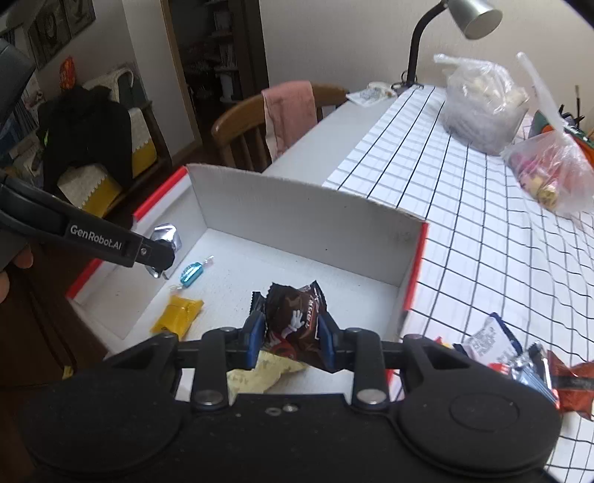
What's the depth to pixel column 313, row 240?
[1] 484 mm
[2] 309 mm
[2]
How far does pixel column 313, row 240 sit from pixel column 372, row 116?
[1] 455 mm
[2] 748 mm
[1]
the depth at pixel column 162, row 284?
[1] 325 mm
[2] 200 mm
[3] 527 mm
[1]
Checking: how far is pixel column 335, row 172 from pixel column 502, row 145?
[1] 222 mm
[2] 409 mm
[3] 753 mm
[2]
